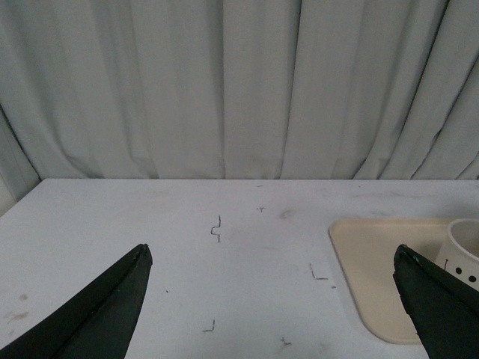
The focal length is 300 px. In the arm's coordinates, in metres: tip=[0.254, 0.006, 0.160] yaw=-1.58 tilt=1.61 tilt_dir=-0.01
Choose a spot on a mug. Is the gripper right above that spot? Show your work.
Mug: pixel (464, 250)
Where the gripper would land: below the picture
Error right in the picture ≈ 0.259 m
Error up in the picture ≈ 0.189 m
Picture right, in the arm's axes = (cos(yaw), sin(yaw)) = (cos(-1.58), sin(-1.58)) = (-0.009, -1.000)
Picture up, in the arm's axes = (-sin(yaw), cos(yaw)) = (1.000, -0.009)
Move = error right × picture right + error up × picture up = 0.259 × (-0.009, -1.000) + 0.189 × (1.000, -0.009) = (0.187, -0.261) m
Goal = tip + move = (0.254, 0.006) + (0.187, -0.261) = (0.441, -0.255) m
Length of the move = √(0.187² + (-0.261)²) = 0.321 m
Lined up (within 0.02 m)? 0.321 ≥ 0.02, so no
